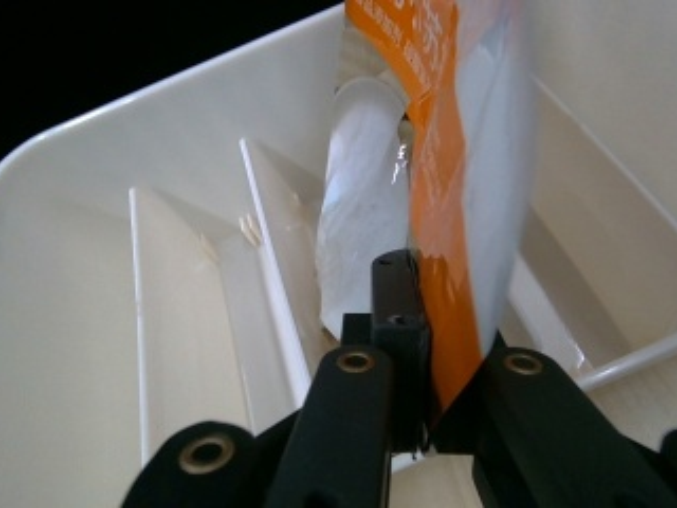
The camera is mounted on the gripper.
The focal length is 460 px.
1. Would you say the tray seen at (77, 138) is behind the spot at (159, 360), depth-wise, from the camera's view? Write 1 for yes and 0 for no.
1
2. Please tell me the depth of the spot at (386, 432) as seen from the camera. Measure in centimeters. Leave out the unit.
5.7
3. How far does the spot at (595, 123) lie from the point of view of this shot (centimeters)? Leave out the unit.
18.0
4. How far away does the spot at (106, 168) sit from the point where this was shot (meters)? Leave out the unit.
0.188
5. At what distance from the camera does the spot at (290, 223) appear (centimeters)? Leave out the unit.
19.4
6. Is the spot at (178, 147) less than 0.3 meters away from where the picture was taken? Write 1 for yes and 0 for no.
1
